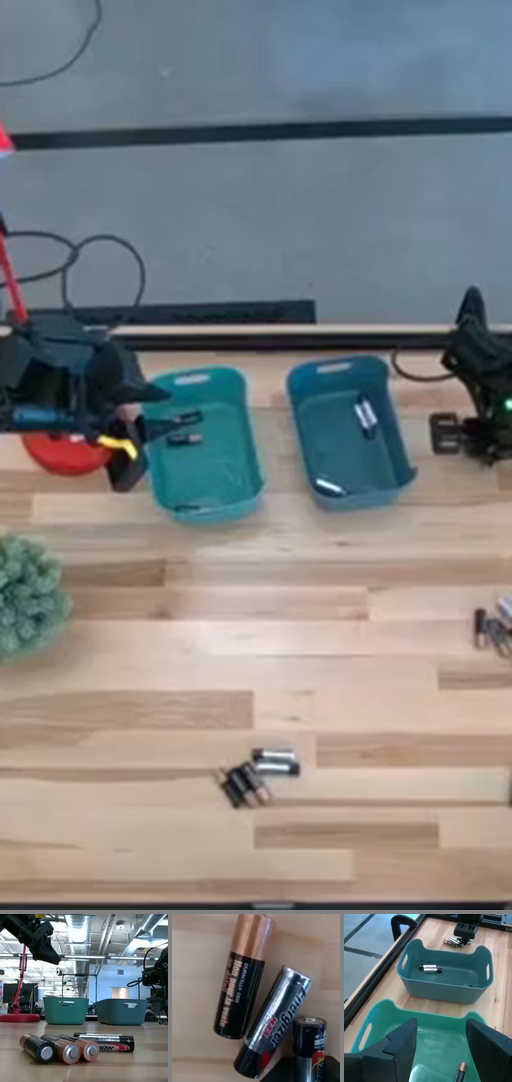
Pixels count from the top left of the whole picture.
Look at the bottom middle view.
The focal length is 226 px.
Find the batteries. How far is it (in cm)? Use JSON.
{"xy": [306, 1065], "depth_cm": 8.2}
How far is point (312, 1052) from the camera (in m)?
0.08
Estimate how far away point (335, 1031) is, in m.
0.09
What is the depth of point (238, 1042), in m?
0.09
